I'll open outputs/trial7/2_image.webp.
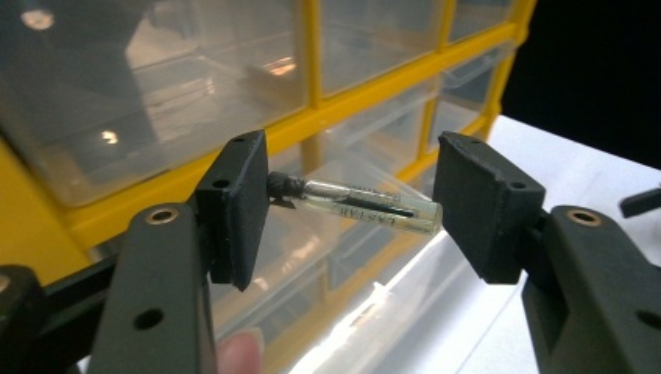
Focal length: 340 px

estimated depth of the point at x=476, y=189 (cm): 9.0
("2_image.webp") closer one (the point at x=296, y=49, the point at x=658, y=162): point at x=296, y=49
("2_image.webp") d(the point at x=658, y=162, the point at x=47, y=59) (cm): 98.6
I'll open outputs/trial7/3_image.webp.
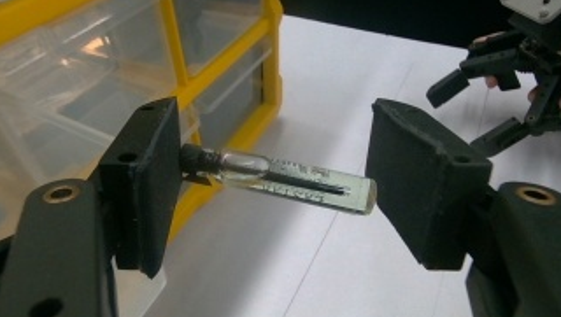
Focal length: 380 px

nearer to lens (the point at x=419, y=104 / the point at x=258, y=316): point at x=258, y=316
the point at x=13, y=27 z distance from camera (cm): 14.7
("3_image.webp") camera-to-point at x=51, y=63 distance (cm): 17.3
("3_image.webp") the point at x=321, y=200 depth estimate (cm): 8.9
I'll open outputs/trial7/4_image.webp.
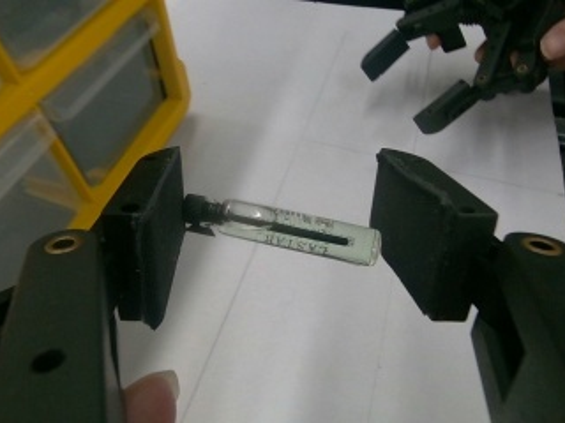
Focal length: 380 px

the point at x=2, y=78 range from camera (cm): 17.5
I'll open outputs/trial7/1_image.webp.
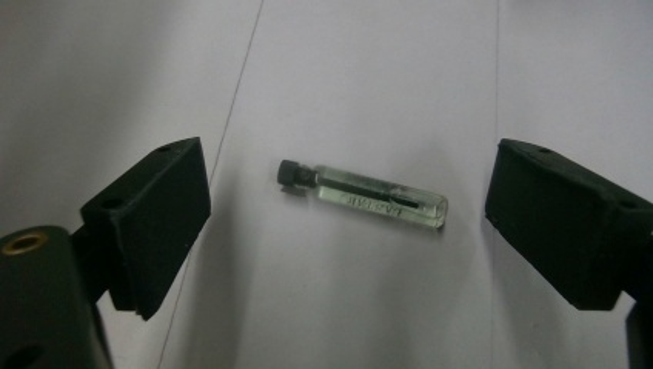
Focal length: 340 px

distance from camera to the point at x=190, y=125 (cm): 11.4
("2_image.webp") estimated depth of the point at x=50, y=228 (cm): 11.4
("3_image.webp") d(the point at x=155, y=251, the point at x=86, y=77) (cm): 14.9
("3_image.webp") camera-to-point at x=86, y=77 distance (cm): 19.6
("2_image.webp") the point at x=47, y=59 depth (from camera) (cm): 10.6
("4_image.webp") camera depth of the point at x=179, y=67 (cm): 31.2
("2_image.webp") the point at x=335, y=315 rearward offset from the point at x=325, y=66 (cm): 13.5
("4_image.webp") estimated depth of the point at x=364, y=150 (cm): 32.4
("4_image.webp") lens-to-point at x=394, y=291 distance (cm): 24.7
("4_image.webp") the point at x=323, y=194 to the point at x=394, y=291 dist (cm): 8.8
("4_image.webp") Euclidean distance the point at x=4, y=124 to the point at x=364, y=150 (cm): 25.1
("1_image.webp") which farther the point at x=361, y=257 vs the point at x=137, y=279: point at x=361, y=257
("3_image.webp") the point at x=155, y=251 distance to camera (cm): 8.5
